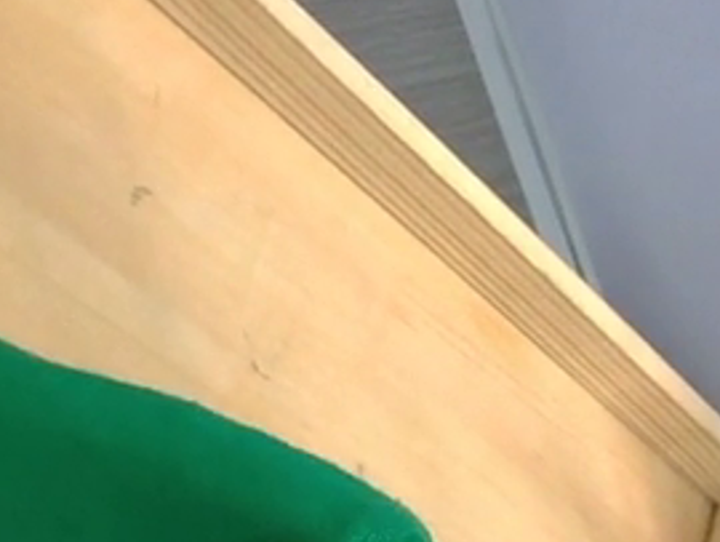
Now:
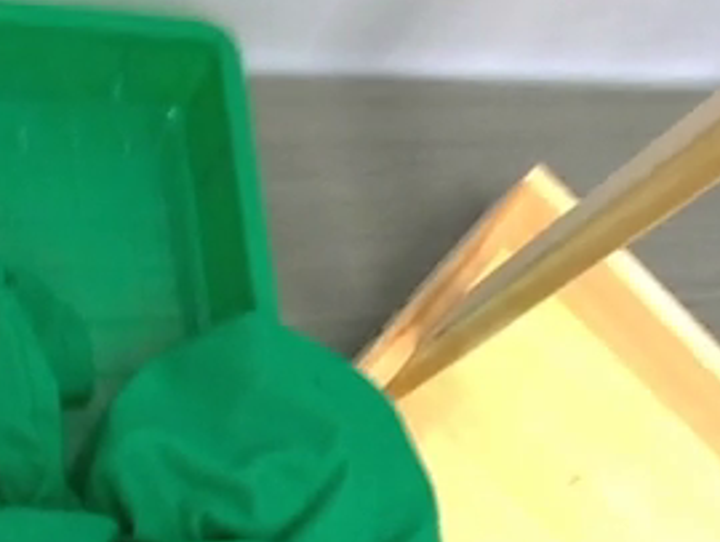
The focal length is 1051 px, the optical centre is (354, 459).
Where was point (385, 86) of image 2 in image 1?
out of view
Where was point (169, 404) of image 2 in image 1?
out of view
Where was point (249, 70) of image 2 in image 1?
out of view
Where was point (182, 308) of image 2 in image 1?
out of view
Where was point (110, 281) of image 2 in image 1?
out of view
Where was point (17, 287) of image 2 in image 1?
out of view
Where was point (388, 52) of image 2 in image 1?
out of view
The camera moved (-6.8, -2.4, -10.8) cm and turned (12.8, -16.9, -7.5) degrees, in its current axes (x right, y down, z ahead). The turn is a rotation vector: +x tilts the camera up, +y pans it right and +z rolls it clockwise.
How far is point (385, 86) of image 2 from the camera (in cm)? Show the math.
Match in image 1: out of view, so can't triangulate
Depth by eye ≈ 61.1 cm
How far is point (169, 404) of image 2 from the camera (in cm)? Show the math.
Match in image 1: out of view, so can't triangulate
Depth by eye ≈ 44.5 cm
